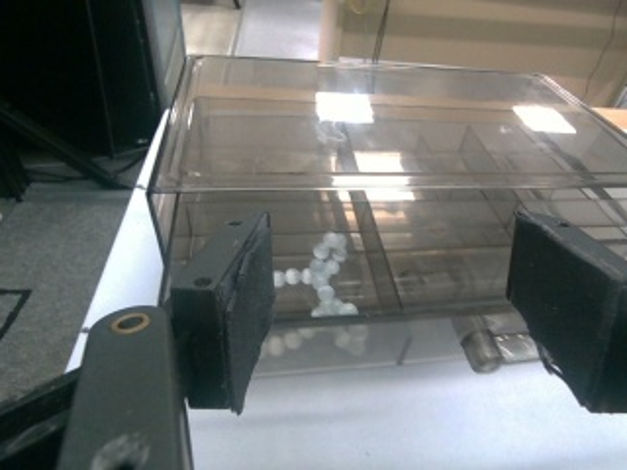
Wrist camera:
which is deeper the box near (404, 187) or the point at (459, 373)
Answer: That's the point at (459, 373).
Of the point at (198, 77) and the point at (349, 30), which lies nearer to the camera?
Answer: I'd say the point at (198, 77).
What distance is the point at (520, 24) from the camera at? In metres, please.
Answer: Its depth is about 1.353 m.
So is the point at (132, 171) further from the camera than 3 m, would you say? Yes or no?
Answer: no
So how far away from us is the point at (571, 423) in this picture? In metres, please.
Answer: Approximately 0.200 m.
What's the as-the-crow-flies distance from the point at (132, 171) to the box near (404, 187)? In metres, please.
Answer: It's about 1.470 m.
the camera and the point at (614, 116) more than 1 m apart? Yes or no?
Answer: no
